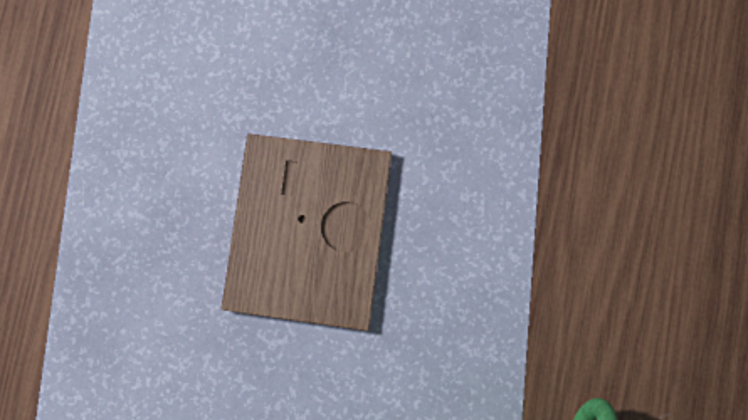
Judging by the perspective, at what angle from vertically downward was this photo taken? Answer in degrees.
3°
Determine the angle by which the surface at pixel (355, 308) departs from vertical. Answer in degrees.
90°
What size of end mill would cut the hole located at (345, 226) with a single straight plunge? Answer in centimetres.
3 centimeters
